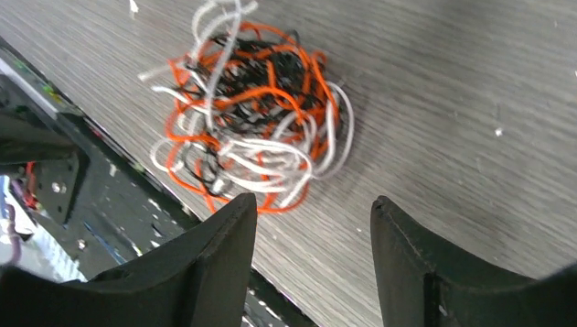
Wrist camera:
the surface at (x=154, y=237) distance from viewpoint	29.0 centimeters
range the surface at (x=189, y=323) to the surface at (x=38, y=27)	42.3 centimeters
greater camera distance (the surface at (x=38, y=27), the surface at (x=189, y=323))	The surface at (x=38, y=27)
